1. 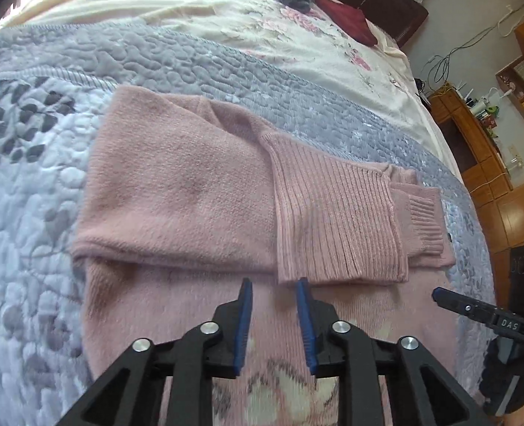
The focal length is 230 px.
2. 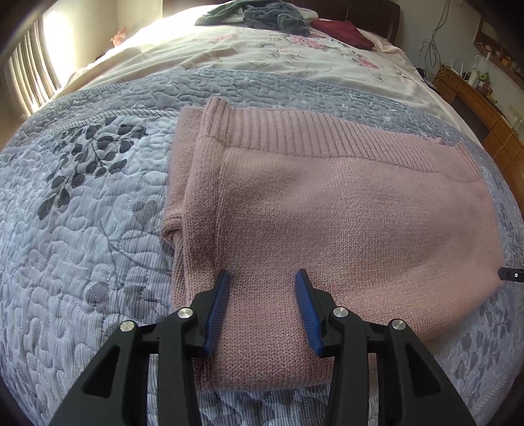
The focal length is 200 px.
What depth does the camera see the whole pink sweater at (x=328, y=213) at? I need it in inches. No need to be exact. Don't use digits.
Six inches.
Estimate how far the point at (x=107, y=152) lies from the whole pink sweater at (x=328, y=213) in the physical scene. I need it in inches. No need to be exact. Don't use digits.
Nine inches.
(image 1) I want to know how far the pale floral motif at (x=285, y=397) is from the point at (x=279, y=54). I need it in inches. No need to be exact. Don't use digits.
Nineteen inches.
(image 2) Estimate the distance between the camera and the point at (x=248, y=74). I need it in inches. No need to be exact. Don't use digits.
Twelve inches.
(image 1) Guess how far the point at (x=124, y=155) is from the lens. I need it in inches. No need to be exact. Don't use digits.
Six inches.
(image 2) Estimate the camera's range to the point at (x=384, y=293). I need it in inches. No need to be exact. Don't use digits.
Five inches.
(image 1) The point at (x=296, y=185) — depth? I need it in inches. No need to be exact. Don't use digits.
Eight inches.
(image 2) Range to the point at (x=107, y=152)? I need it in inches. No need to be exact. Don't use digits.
Seven inches.
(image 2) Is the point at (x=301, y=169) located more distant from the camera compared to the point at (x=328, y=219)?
Yes.
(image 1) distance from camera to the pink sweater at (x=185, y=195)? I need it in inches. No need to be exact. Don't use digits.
Six inches.
